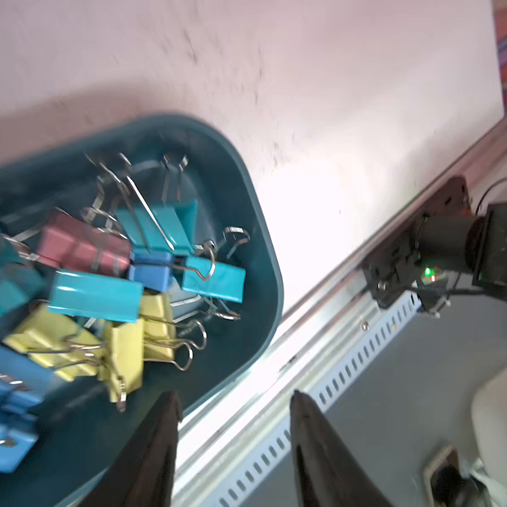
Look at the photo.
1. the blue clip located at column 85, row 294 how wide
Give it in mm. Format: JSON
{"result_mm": 24}
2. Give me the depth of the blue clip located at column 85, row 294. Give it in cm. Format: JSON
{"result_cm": 17}
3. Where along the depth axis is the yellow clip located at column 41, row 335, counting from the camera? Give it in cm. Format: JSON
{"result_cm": 17}
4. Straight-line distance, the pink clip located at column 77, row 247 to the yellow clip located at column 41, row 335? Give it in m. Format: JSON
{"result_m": 0.05}
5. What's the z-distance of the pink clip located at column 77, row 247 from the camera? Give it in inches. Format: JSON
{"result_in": 7}
